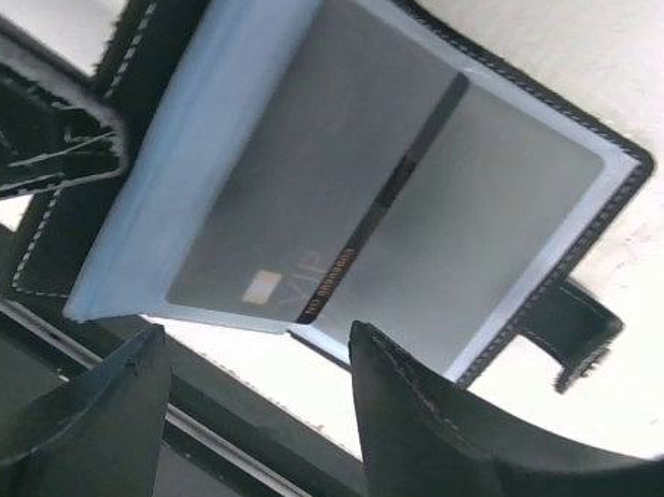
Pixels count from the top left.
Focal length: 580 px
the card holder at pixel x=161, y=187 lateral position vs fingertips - left 22 mm
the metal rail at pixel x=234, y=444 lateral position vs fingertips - left 11 mm
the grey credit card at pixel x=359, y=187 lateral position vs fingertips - right 27 mm
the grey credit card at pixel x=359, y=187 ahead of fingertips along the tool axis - 39 mm
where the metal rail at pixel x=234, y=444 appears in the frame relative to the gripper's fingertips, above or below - below
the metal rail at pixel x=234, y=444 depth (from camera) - 220 mm
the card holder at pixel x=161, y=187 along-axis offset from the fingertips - 11 mm
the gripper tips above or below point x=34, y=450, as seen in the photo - above
